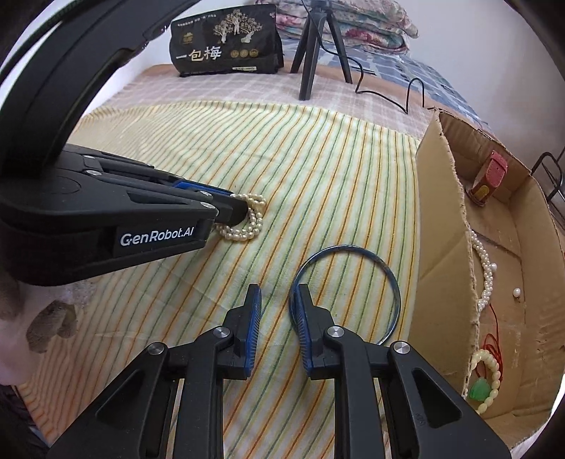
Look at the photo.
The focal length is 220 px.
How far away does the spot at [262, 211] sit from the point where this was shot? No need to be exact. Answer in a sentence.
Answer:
The camera is separated from the spot at [262, 211] by 15 centimeters.
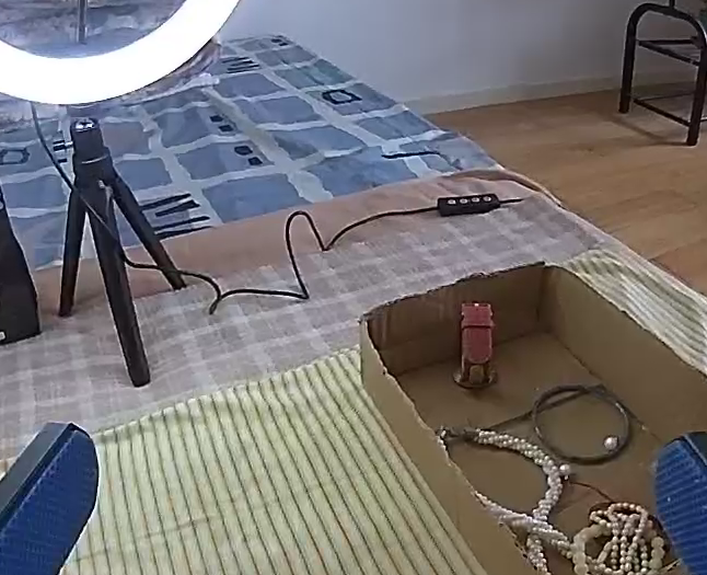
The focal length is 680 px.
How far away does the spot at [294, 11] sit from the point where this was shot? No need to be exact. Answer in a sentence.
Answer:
The camera is separated from the spot at [294, 11] by 169 centimeters.
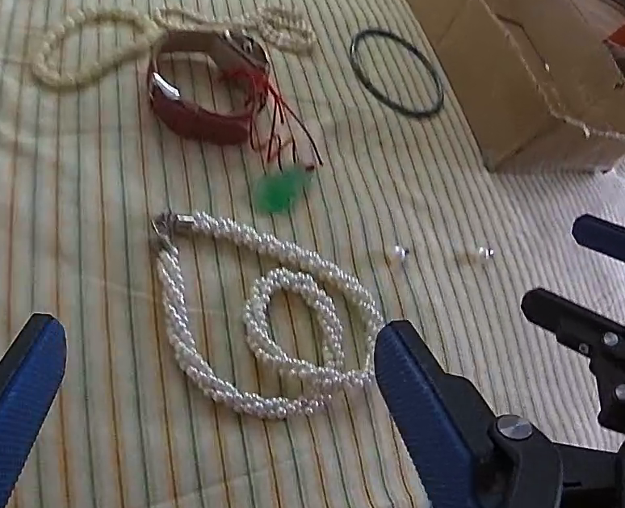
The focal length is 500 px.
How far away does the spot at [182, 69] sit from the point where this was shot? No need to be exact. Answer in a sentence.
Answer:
The camera is separated from the spot at [182, 69] by 23 centimeters.
